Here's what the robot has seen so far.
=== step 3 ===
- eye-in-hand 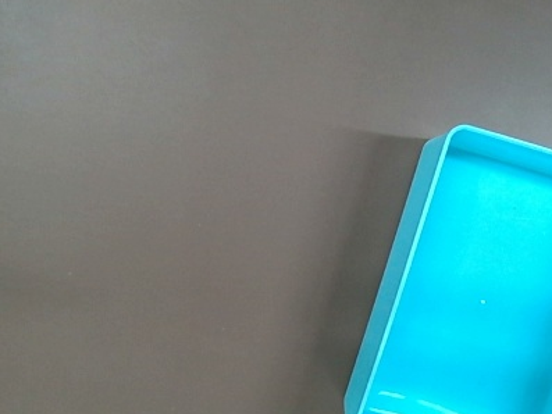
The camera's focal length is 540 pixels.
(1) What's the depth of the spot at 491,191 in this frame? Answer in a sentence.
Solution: The camera sees the spot at 491,191 at a depth of 54.7cm.
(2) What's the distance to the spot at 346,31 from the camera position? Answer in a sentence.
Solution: Relative to the camera, the spot at 346,31 sits at a depth of 53.4cm.
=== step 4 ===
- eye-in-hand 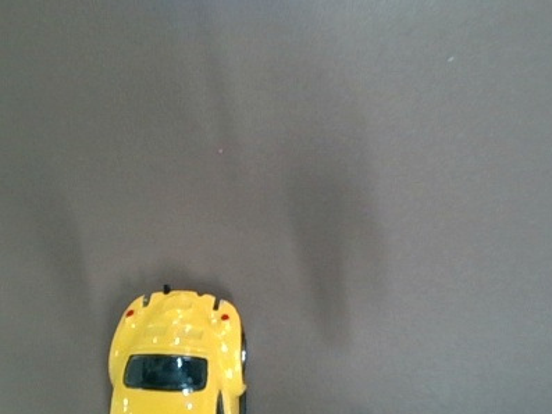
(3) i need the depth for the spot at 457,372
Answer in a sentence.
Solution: The camera sees the spot at 457,372 at a depth of 19.2cm.
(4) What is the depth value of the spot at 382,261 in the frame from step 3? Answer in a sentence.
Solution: Relative to the camera, the spot at 382,261 in the frame from step 3 sits at a depth of 55.8cm.
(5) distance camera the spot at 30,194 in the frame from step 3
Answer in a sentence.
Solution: The photo places the spot at 30,194 in the frame from step 3 at a depth of 55.1cm.
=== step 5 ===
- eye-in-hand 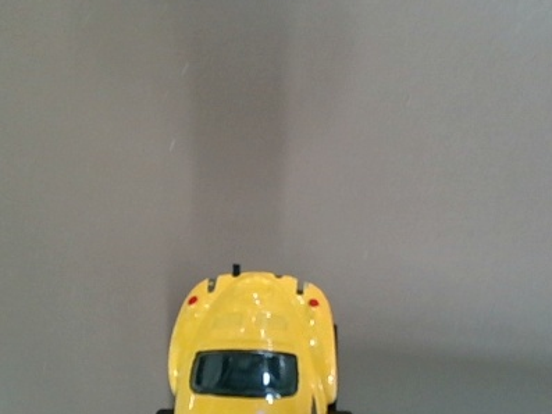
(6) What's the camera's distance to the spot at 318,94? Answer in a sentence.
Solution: In this image, the depth of the spot at 318,94 is roughly 29.3cm.
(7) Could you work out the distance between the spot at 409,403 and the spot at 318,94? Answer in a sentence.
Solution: The distance of the spot at 409,403 from the spot at 318,94 is about 18.7cm.
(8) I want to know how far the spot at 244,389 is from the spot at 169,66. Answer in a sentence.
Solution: Between the spot at 244,389 and the spot at 169,66, the distance is 22.2cm.
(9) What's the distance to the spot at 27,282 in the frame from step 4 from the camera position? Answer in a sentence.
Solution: The distance from the camera to the spot at 27,282 in the frame from step 4 is 19.7cm.
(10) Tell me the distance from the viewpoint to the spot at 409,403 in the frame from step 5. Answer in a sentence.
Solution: The depth of the spot at 409,403 in the frame from step 5 is 31.0cm.
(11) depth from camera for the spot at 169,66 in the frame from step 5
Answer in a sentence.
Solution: The distance from the camera to the spot at 169,66 in the frame from step 5 comes out to 30.4cm.
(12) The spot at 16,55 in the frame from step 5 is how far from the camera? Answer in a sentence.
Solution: Relative to the camera, the spot at 16,55 in the frame from step 5 sits at a depth of 31.8cm.
